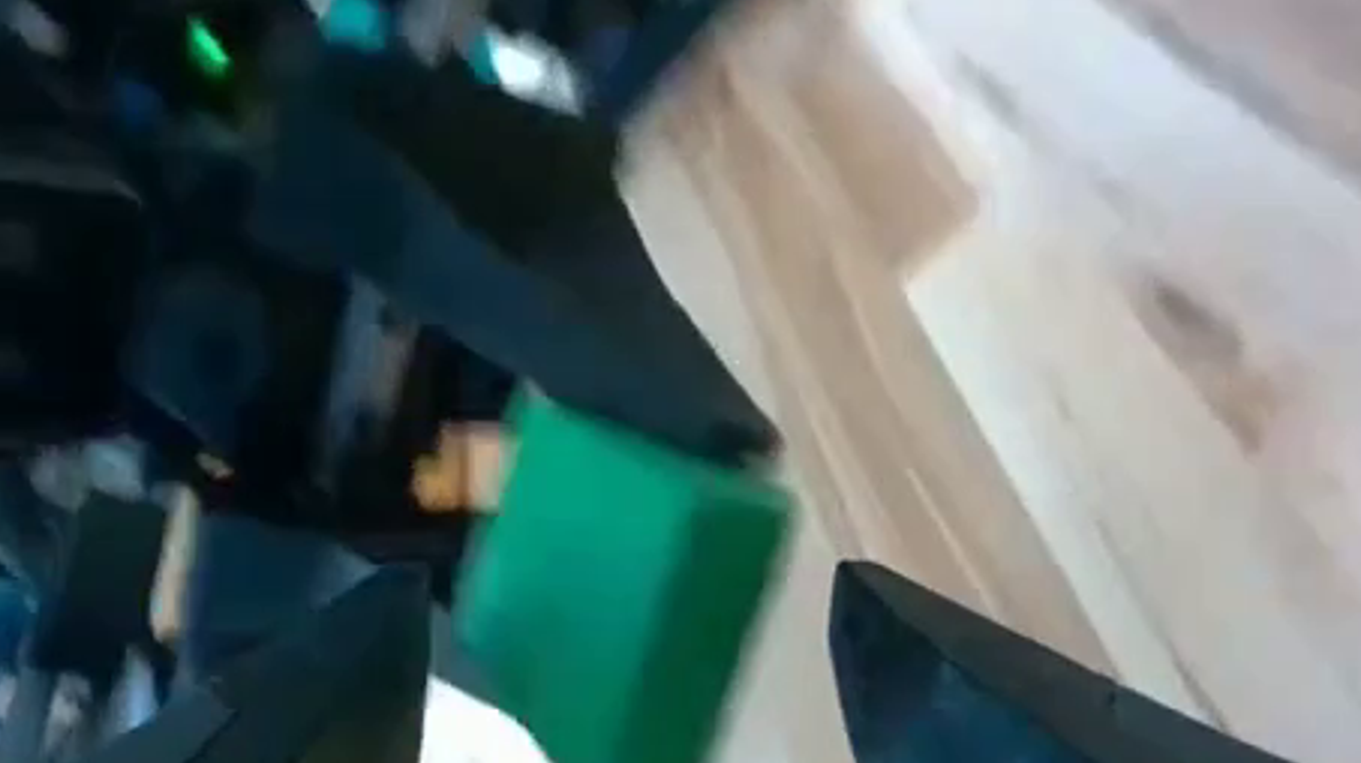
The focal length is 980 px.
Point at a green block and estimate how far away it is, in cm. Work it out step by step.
Position in the image: (629, 539)
Edge pixels: (549, 758), (662, 447)
Span in pixels = √((662 − 549)² + (758 − 447)²) = 331 px
True span ≈ 3.5 cm
Distance = focal length × true span / span in pixels = 980 × 3.5 / 331 = 10.4 cm
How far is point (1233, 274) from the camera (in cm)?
20.9
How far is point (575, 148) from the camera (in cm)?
14.9
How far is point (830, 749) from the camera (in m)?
0.249
